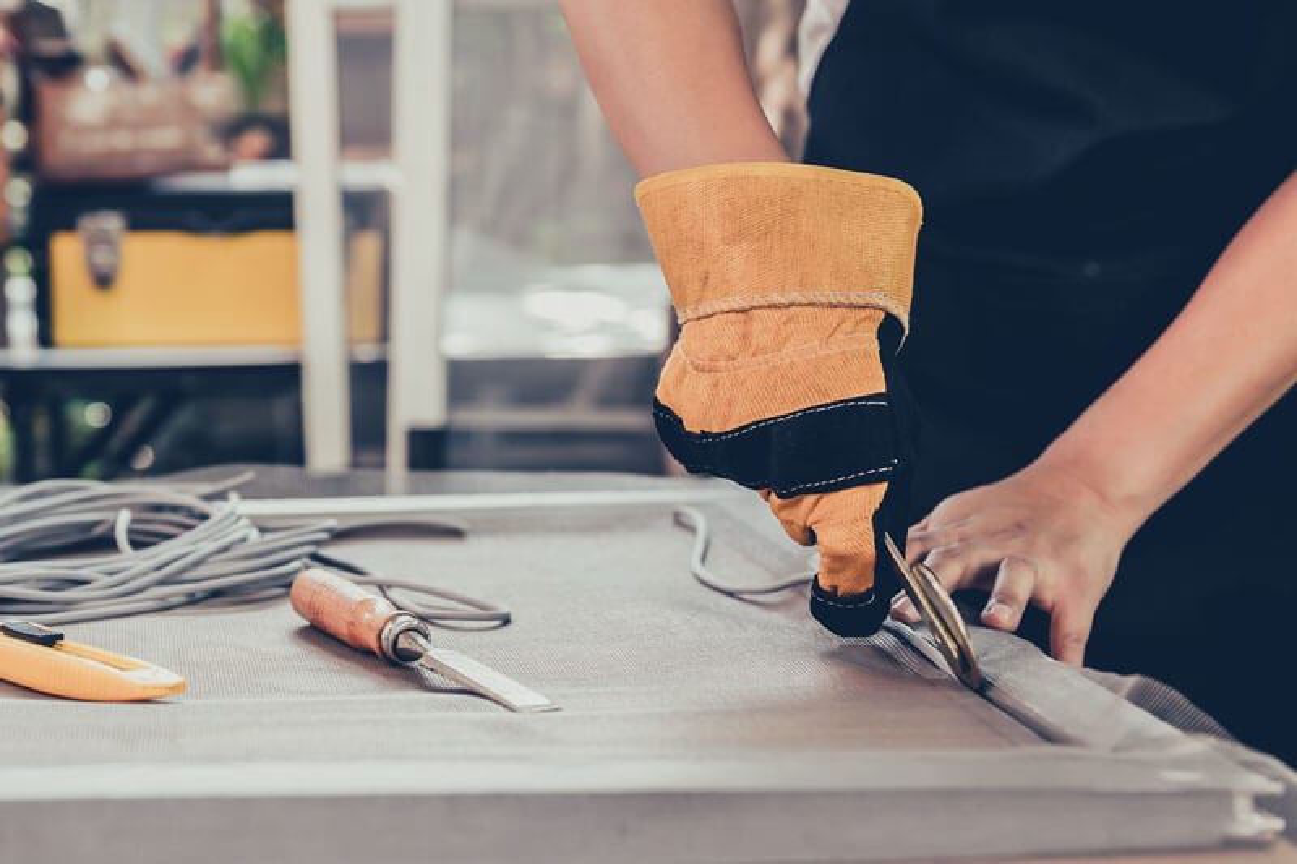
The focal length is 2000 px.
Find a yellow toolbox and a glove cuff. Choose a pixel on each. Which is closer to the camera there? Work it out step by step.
Yellow toolbox: at (195, 286), depth ≈ 268.1 cm
Glove cuff: at (782, 237), depth ≈ 85.4 cm
Comparison: 85.4 < 268.1
Closer: glove cuff
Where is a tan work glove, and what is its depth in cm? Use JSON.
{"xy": [795, 354], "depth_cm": 86.6}
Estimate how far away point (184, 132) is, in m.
2.662
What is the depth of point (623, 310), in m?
3.102
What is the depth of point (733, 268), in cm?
86.2
